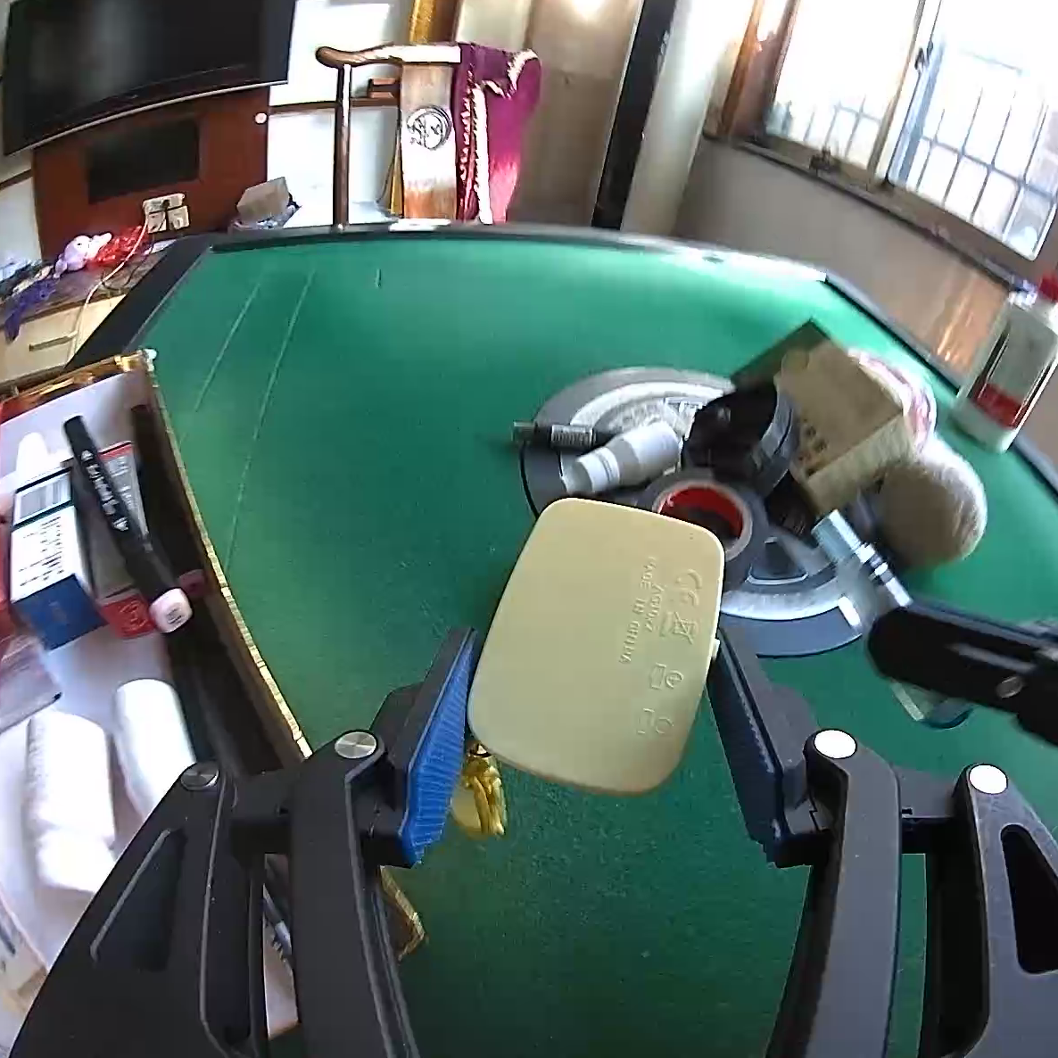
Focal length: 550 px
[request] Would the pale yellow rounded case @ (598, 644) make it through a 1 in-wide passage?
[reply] No
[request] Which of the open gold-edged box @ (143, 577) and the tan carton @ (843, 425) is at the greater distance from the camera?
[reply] The tan carton
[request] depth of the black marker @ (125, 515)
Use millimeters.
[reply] Approximately 148 mm
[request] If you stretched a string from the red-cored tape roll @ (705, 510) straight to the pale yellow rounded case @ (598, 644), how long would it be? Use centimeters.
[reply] Approximately 16.0 cm
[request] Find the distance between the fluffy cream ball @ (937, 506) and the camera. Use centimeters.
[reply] Approximately 25.0 cm
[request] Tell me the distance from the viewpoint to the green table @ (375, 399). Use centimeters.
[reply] Approximately 29.7 cm
